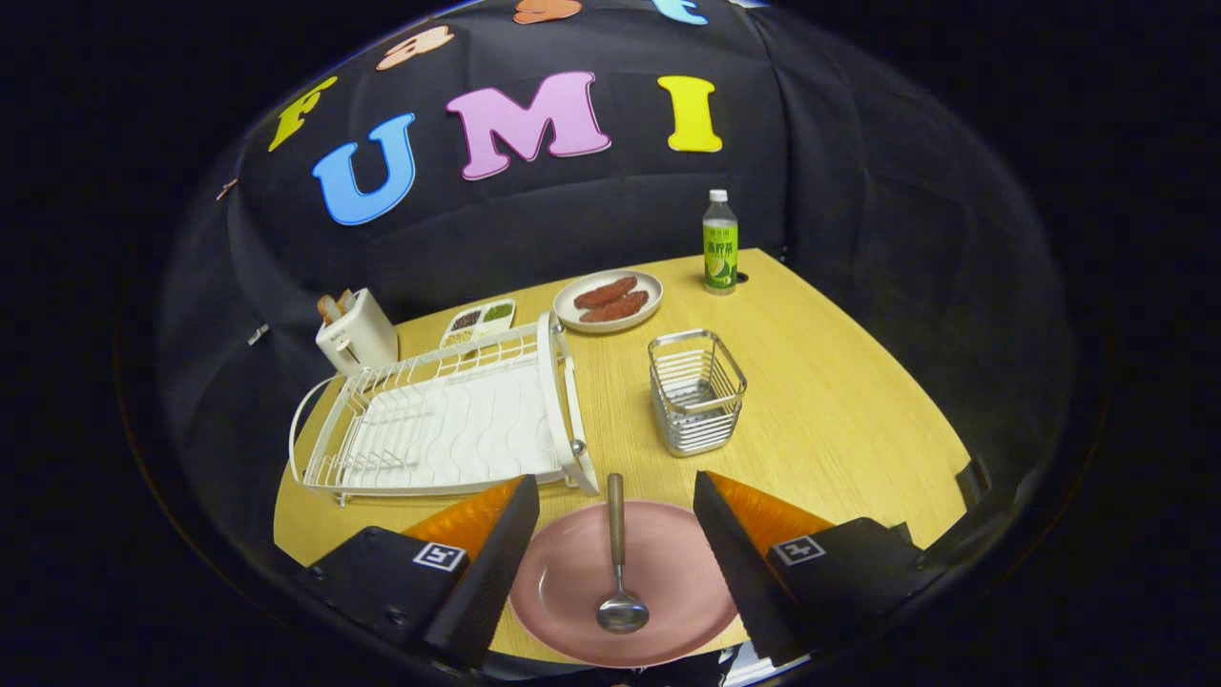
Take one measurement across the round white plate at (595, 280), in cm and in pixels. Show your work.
True size ≈ 19.0 cm
Opposite edges: (555, 310), (662, 292)
Size in the image = √((662 − 555)² + (310 − 292)²) = 109 px
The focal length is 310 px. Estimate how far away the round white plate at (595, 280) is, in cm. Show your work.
Distance = focal length × true size ÷ size in the image = 310 × 19.0 ÷ 109 = 54.0 cm
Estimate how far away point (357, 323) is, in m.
0.42
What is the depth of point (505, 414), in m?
0.38
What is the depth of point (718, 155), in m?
0.60
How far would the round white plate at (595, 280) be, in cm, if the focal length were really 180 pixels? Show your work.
Distance = focal length × true size ÷ size in the image = 180 × 19.0 ÷ 109 = 31.4 cm
